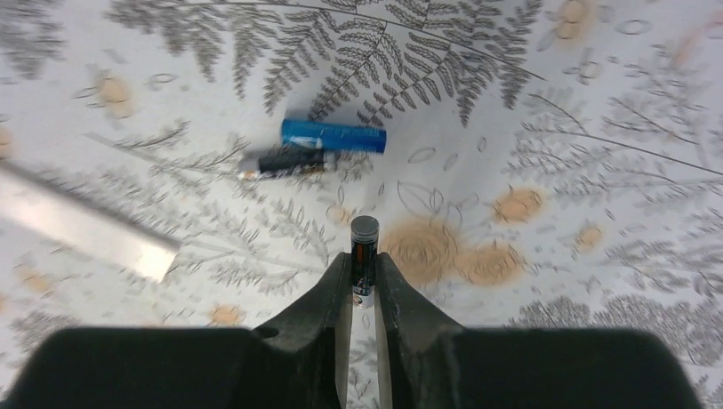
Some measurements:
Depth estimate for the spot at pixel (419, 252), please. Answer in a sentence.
I'd say 20.0cm.
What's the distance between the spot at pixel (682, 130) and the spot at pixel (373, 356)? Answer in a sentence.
It's about 20.3cm.
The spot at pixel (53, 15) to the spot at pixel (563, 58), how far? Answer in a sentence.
That's roughly 18.9cm.
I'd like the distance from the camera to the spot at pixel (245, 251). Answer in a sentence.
It's 20.0cm away.
